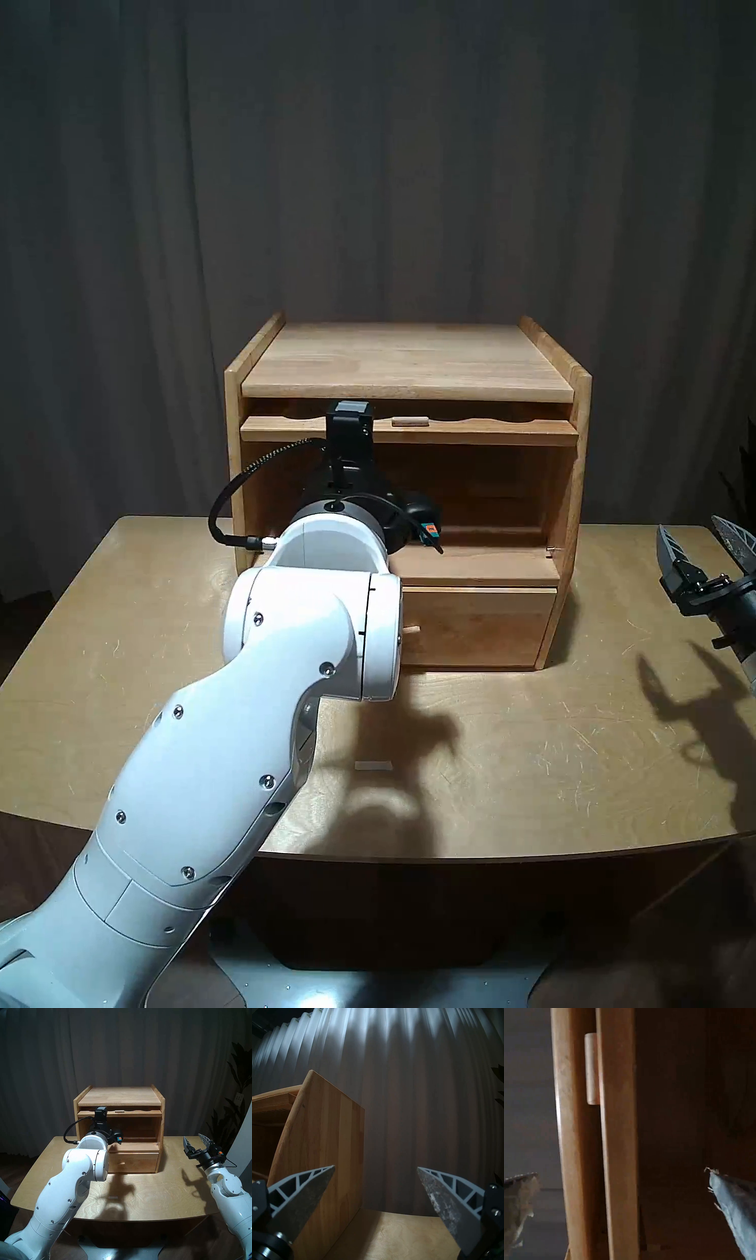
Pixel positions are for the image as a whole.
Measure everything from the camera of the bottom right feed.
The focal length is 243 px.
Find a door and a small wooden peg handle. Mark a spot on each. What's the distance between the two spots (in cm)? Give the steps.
Door: at (614, 1107), depth ≈ 13.1 cm
Small wooden peg handle: at (591, 1068), depth ≈ 13.8 cm
Offset in the image plane ≈ 2.6 cm
Depth offset = 13.8 - 13.1 = 0.7 cm
Distance = √(offset in the image plane² + depth offset²) = √(2.6² + 0.7²) = 2.7 cm
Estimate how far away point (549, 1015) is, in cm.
92.1
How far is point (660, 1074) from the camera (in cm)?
44.3
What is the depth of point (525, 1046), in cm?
94.9
